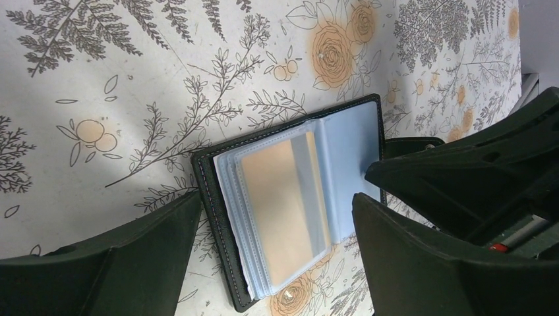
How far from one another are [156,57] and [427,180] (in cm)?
18.2

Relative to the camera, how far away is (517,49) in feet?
1.350

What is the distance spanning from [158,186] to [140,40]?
68 mm

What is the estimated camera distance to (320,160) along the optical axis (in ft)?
0.613

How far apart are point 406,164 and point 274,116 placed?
9.9 centimetres

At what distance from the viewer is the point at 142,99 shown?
0.424 feet

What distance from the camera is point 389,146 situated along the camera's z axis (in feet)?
0.777

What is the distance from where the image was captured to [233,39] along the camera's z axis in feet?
0.497

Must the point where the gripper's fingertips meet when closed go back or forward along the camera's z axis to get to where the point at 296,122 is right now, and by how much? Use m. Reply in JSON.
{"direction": "forward", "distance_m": 0.027}

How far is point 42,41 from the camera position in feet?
0.349

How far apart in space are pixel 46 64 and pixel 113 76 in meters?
0.022

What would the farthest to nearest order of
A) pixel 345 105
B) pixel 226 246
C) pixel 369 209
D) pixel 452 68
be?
pixel 452 68 → pixel 345 105 → pixel 226 246 → pixel 369 209

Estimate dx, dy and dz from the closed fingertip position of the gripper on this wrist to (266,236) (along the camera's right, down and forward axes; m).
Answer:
(-0.006, 0.027, 0.020)

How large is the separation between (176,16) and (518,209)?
213 mm

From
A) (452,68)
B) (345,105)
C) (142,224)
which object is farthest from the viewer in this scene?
(452,68)

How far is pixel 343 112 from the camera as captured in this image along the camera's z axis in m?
0.197

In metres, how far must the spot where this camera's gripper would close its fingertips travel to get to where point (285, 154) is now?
0.031

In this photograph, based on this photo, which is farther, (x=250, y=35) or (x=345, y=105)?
(x=345, y=105)

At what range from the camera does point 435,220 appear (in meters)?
0.200

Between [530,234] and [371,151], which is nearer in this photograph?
[530,234]

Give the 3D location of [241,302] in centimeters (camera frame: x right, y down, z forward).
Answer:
(-2.4, 8.5, 16.9)

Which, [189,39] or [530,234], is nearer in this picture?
[189,39]

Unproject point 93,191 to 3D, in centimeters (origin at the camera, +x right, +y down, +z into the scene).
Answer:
(-8.2, 1.3, 12.3)

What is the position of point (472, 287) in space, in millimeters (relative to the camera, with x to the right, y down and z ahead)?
(39, 26, 57)

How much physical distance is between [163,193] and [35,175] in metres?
0.050

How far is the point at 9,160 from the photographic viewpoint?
4.16 inches

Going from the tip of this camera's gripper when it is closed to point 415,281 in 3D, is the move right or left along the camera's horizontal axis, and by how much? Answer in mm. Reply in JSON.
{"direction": "right", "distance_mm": 41}
